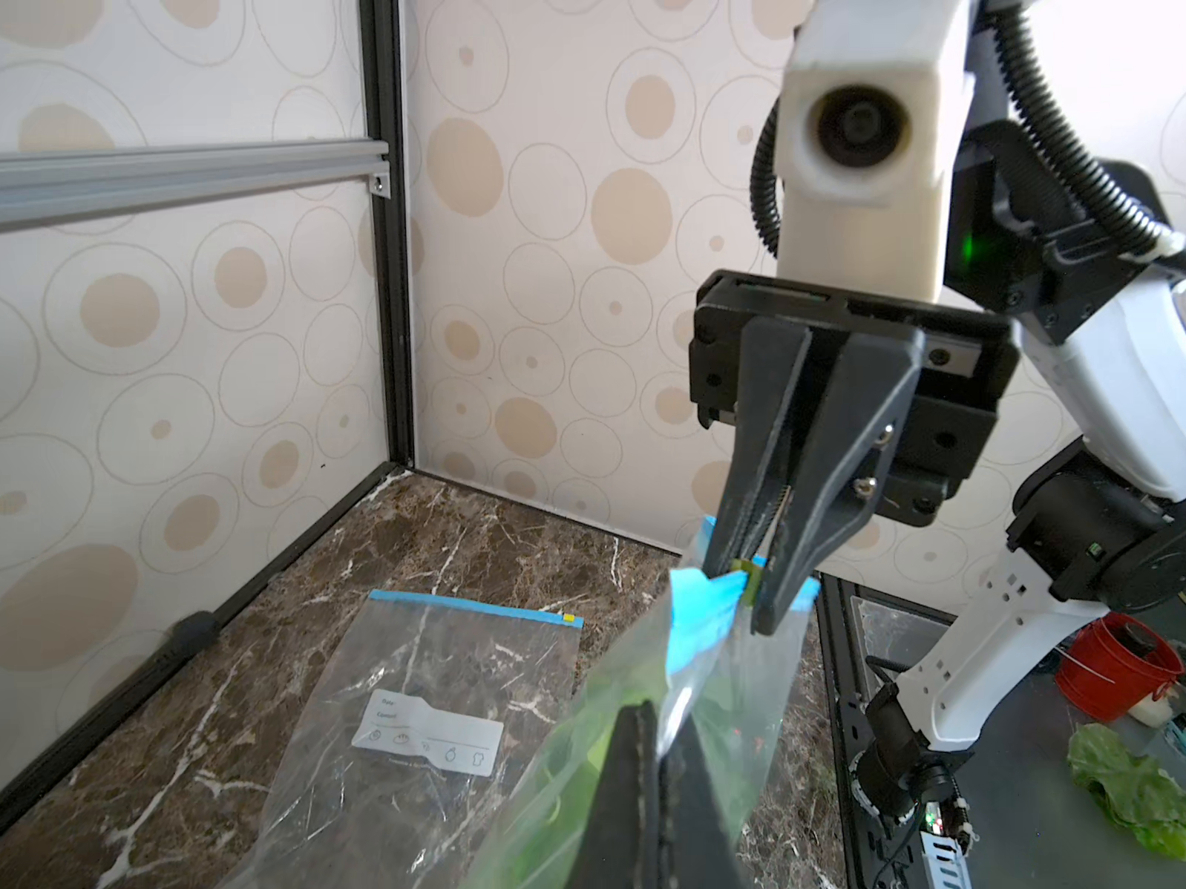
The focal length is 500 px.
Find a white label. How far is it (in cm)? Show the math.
Position in the image: (403, 728)
Edges: (363, 715), (497, 750)
Size in pixels = √((497 - 363)² + (750 - 715)²) = 138 px
Physical size ≈ 13.7 cm
Distance from the camera = focal length × physical size / size in pixels = 500 × 13.7 / 138 = 49.6 cm
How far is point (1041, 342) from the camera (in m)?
0.24
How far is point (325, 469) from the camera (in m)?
0.71
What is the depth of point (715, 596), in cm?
12.1
